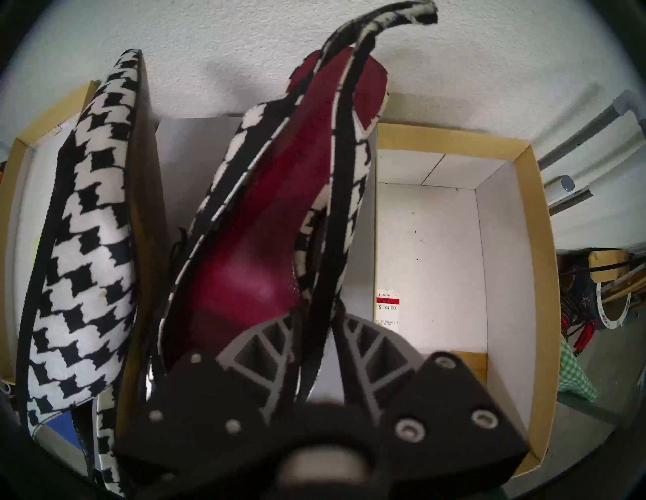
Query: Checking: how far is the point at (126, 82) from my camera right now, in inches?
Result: around 3.6 in
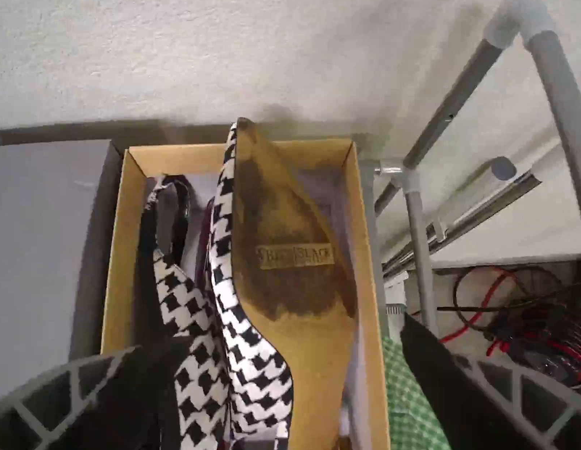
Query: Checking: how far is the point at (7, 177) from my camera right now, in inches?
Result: around 7.5 in
